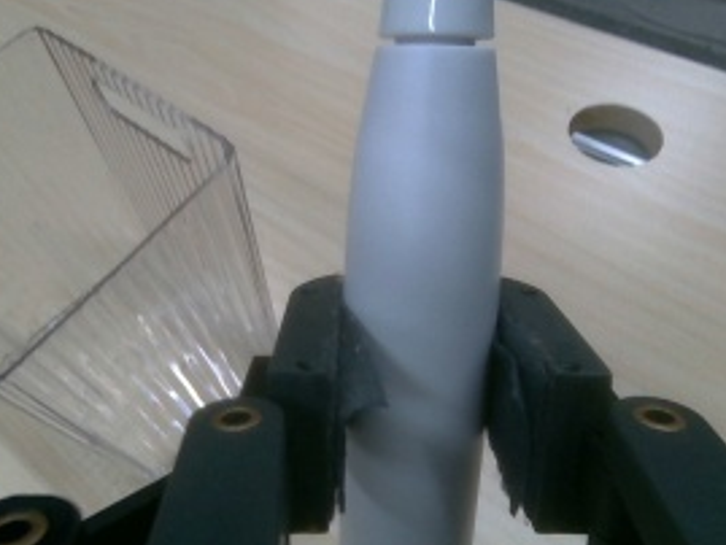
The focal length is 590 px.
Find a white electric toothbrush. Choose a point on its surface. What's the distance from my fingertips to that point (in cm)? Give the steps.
Where the fingertips would meet: at (404, 317), depth ≈ 11.2 cm
White electric toothbrush: at (427, 268), depth ≈ 8.3 cm
Forward = object depth − fingertip depth = 8.3 − 11.2 = -2.9 cm
Right of the fingertips ≈ 0.1 cm
Down from the fingertips ≈ -0.9 cm
Straight-line distance = √(forward² + right² + down²) = √((-2.9)² + 0.1² + (-0.9)²) = 3.0 cm
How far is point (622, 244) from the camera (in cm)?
27.9
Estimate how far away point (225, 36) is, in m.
0.393
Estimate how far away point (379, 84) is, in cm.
8.4
